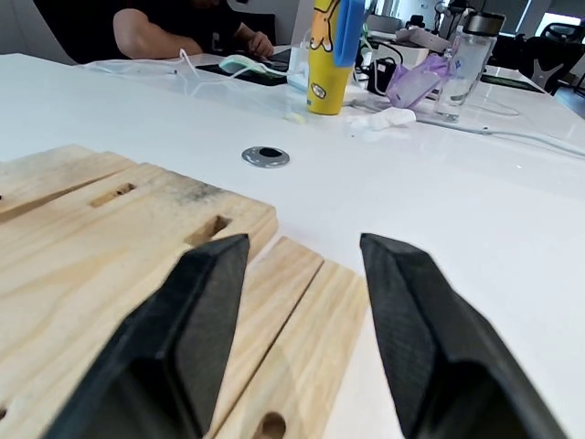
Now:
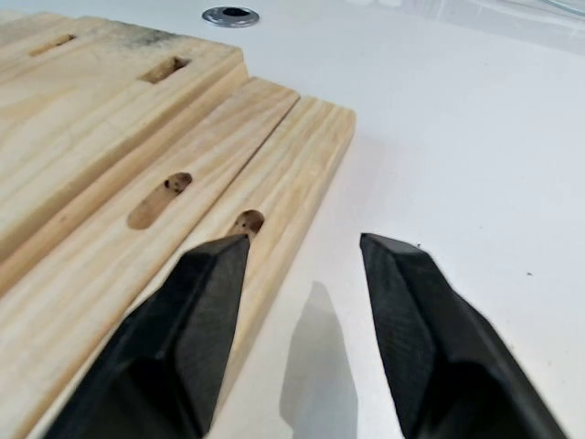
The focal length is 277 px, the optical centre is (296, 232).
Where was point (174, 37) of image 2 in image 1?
[219, 192]
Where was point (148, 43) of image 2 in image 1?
[196, 198]
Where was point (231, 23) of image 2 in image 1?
[266, 164]
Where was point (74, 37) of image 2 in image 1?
[133, 186]
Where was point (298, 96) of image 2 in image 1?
[322, 260]
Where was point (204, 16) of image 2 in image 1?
[243, 156]
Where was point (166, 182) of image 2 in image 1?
hidden
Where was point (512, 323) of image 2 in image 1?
out of view
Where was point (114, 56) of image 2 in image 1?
[166, 213]
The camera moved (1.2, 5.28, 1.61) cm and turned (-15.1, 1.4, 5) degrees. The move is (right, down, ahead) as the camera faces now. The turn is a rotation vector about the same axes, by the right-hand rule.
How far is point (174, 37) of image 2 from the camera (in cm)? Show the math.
Match in image 1: (219, 192)
Lens distortion: small
Corrected for the turn = (219, 192) rotated by (15.1, -1.4, -5) degrees = (199, 120)
Parallax in y = 120 - 37 = 83 px
Pixels from centre = 120 - 232 = -112 px
Depth = (focal length × move down - pixels from centre × move ahead) / parallax = (277 × 5.28 - (-112) × 1.61) / 83 = (1462.56 - (-180.32)) / 83 = 1642.88 / 83 = 19.8 cm
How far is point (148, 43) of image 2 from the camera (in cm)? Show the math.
Match in image 1: (196, 198)
Lens distortion: small
Corrected for the turn = (196, 198) rotated by (15.1, -1.4, -5) degrees = (175, 129)
Parallax in y = 129 - 43 = 86 px
Pixels from centre = 129 - 232 = -103 px
Depth = (focal length × move down - pixels from centre × move ahead) / parallax = (277 × 5.28 - (-103) × 1.61) / 86 = (1462.56 - (-165.83)) / 86 = 1628.39 / 86 = 18.9 cm
